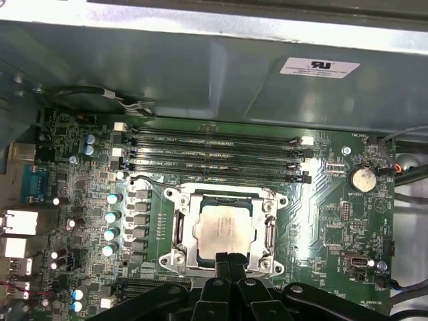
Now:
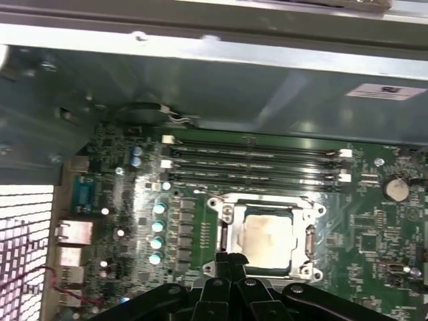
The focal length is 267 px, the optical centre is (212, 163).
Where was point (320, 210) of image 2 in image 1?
[282, 201]
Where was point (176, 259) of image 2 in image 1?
[131, 251]
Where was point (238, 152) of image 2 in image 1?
[196, 141]
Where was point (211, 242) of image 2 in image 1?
[167, 234]
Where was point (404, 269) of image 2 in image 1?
[368, 262]
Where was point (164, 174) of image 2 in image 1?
[116, 162]
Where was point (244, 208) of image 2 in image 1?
[200, 198]
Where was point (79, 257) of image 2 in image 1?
[25, 248]
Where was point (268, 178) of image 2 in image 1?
[227, 167]
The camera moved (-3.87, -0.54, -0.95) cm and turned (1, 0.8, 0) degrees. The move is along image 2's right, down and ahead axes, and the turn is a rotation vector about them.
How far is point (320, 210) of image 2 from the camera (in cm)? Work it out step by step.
In image 1: (282, 201)
Lens distortion: small
With the camera's turn undone = (282, 201) rotated by (-1, -0.8, 0) degrees = (278, 206)
Disparity in x = 278 - 320 = -42 px
Pixels from centre = 278 - 212 = 66 px
Depth = (focal length * move right - pixels from centre * move ahead) / disparity = (267 * (-3.87) - 66 * (-0.95)) / (-42) = (-1033.29 - (-62.7)) / (-42) = -970.59 / (-42) = 23.1 cm
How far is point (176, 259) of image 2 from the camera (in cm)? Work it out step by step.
In image 1: (131, 251)
Lens distortion: small
With the camera's turn undone = (131, 251) rotated by (-1, -0.8, 0) degrees = (126, 257)
Disparity in x = 126 - 176 = -50 px
Pixels from centre = 126 - 212 = -86 px
Depth = (focal length * move right - pixels from centre * move ahead) / disparity = (267 * (-3.87) - (-86) * (-0.95)) / (-50) = (-1033.29 - 81.7) / (-50) = -1114.99 / (-50) = 22.3 cm
